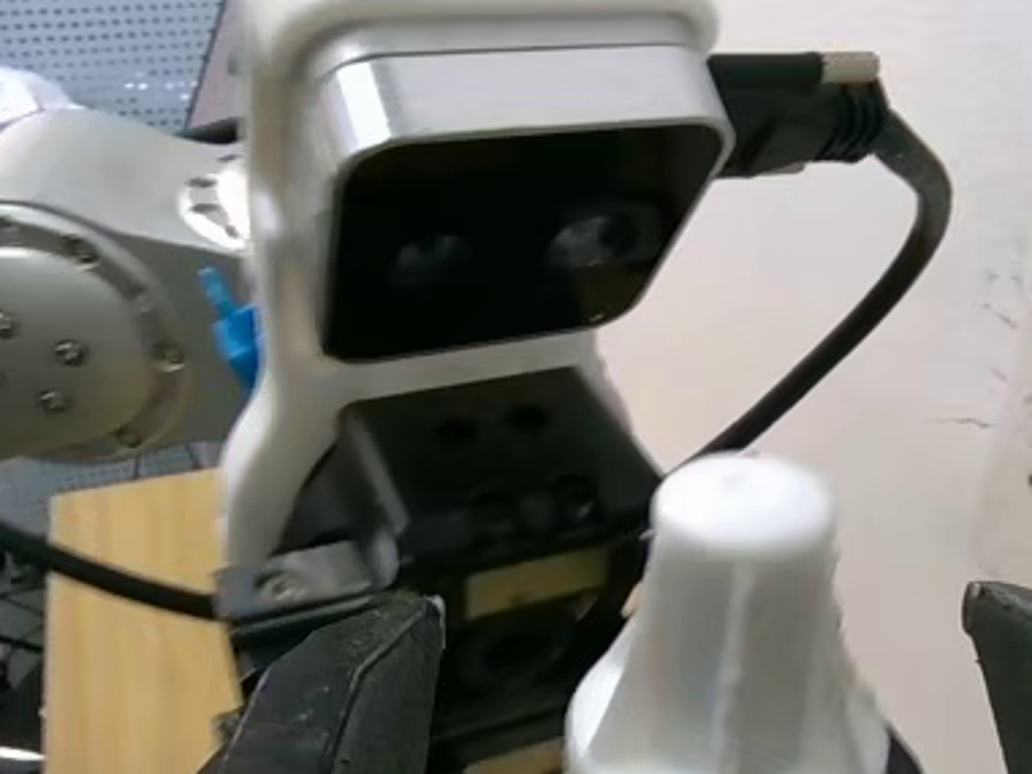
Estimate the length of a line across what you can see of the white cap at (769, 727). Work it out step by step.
True size ≈ 2.7 cm
Edge pixels: (568, 727), (883, 727)
Size in pixels = 883 − 568 = 315 px
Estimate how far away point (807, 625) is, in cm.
7.9
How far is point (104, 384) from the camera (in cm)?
20.4
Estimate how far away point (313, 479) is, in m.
0.153
